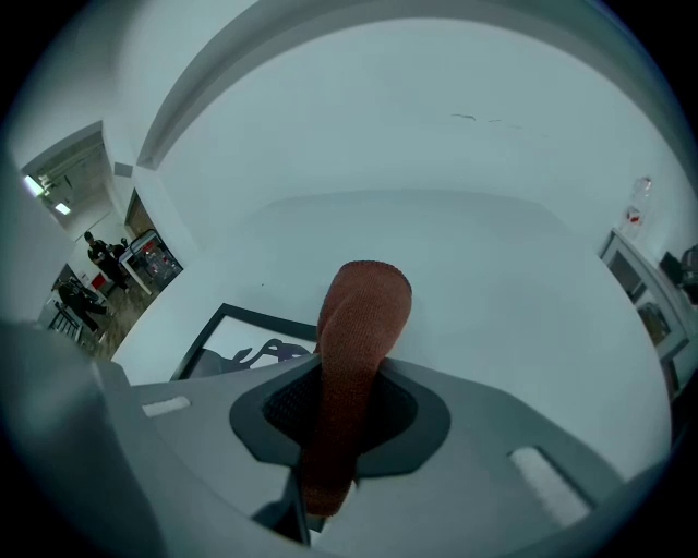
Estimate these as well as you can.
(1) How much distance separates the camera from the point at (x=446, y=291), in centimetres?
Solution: around 16.6 centimetres
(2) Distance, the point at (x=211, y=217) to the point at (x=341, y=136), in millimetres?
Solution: around 979 millimetres
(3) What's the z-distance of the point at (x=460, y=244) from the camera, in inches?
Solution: around 8.8 inches
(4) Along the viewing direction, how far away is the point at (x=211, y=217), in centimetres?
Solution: around 86.8 centimetres
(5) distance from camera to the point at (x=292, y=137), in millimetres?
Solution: around 494 millimetres
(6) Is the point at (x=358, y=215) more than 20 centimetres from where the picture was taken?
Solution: yes
